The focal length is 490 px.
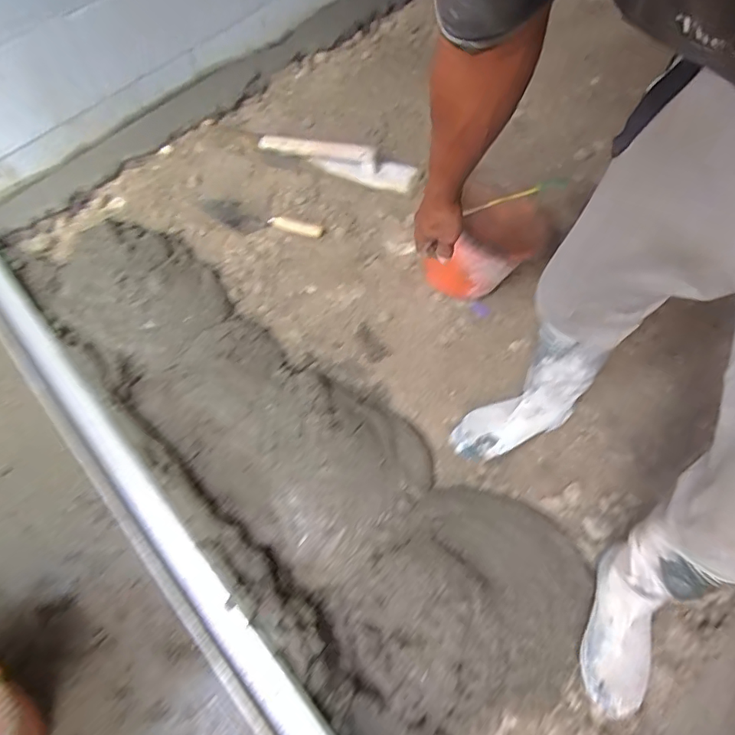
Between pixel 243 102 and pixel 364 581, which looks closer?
pixel 364 581

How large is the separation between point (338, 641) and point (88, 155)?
4.440 feet

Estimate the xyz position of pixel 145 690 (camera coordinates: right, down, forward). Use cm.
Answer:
(-34.9, 50.8, 77.7)

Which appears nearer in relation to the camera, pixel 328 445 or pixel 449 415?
pixel 328 445

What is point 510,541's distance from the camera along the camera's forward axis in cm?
89.3

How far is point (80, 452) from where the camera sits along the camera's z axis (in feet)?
3.060

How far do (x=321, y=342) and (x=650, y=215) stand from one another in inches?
28.61

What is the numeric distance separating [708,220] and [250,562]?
792 millimetres

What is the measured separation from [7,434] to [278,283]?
0.643 meters

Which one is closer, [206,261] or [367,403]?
[367,403]

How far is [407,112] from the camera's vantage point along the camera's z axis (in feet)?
4.996

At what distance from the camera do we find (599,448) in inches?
39.89

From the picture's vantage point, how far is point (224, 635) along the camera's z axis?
2.640 ft

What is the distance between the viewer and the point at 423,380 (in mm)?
1086

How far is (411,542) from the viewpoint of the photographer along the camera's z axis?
854 millimetres

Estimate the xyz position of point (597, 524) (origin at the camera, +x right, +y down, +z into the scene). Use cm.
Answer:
(43.2, 29.6, 93.0)

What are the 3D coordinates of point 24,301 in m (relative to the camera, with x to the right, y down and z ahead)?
(-0.761, -0.147, 1.098)

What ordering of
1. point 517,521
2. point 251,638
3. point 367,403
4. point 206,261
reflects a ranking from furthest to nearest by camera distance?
1. point 206,261
2. point 367,403
3. point 517,521
4. point 251,638

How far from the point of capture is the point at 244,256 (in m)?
1.265

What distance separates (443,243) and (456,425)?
1.432 feet

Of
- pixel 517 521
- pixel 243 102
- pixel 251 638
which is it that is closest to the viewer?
pixel 251 638

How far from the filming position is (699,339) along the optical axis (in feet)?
3.663

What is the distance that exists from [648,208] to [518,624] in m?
0.655
